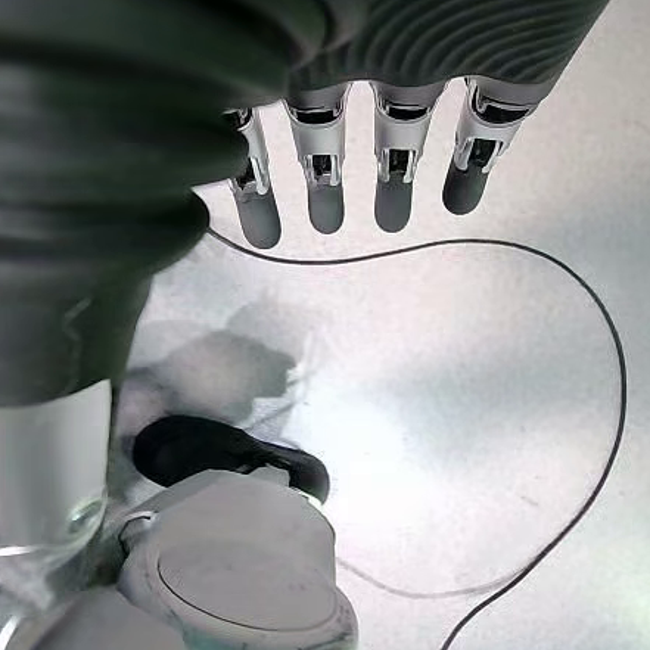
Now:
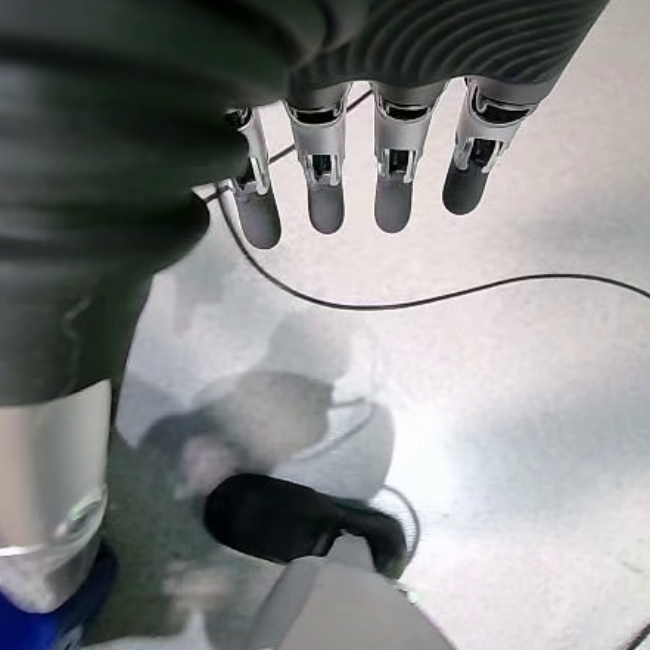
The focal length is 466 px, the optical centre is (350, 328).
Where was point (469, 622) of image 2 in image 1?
[384, 550]
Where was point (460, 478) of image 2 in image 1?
[382, 421]
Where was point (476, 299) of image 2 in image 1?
[407, 259]
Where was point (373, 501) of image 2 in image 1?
[303, 445]
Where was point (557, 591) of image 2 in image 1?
[463, 522]
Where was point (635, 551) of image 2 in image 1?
[533, 488]
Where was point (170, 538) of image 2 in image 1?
hidden
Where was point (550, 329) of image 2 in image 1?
[470, 289]
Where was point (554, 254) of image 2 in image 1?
[478, 220]
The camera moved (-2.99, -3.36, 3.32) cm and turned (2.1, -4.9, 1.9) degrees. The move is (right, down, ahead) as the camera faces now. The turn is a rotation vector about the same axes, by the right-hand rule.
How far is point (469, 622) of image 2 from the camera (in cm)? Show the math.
Same point in image 1: (384, 550)
Lens distortion: small
Without the rotation = (384, 550) rotated by (-2.1, 4.9, -1.9) degrees = (433, 572)
Parallax in y = 572 - 622 = -50 px
Pixels from centre = 572 - 328 = 244 px
Depth = (focal length · move down - pixels from centre · move ahead) / parallax = (466 · (-3.36) - 244 · 3.32) / (-50) = (-1565.76 - 810.08) / (-50) = -2375.84 / (-50) = 47.5 cm
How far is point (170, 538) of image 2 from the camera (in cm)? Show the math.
Same point in image 1: hidden, so can't triangulate
Depth ≈ 48.1 cm
